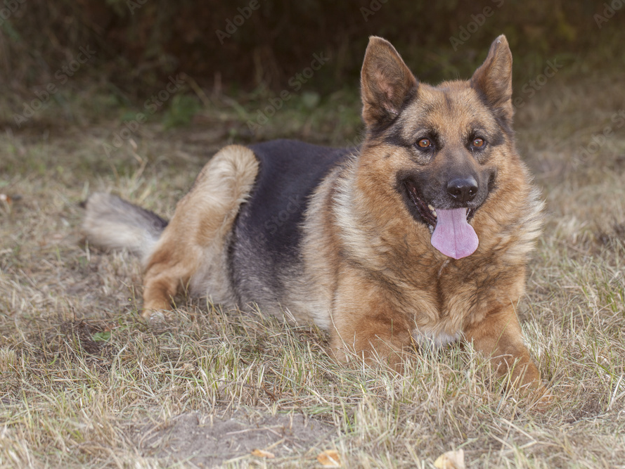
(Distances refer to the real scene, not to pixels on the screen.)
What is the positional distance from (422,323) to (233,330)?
42.2 inches

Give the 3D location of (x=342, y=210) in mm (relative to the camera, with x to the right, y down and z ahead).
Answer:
(166, -131, 3333)

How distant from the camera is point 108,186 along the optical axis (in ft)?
19.0

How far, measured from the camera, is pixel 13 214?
17.0 feet

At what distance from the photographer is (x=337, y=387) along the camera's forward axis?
8.85 feet

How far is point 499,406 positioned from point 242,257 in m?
2.07

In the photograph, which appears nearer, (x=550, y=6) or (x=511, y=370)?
(x=511, y=370)

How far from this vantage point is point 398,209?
3.14 metres

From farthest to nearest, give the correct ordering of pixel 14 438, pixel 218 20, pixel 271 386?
pixel 218 20 > pixel 271 386 > pixel 14 438

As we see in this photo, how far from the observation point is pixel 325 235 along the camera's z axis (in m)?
3.47

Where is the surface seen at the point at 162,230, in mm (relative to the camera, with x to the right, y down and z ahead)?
(-1116, -31, 4546)

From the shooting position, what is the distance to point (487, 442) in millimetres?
2288

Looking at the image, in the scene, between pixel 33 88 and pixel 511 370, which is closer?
pixel 511 370

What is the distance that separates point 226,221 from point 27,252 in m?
1.59

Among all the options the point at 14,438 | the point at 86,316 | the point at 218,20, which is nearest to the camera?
the point at 14,438

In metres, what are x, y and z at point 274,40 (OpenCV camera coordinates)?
(-0.53, -2.70, 8.49)

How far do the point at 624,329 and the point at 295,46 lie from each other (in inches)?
257

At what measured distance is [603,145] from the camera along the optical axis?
659cm

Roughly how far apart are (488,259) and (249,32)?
20.3ft

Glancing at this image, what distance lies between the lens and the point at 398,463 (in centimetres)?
215

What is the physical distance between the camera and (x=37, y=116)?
25.3 feet

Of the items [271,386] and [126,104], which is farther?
[126,104]

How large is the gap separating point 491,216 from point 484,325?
563 millimetres
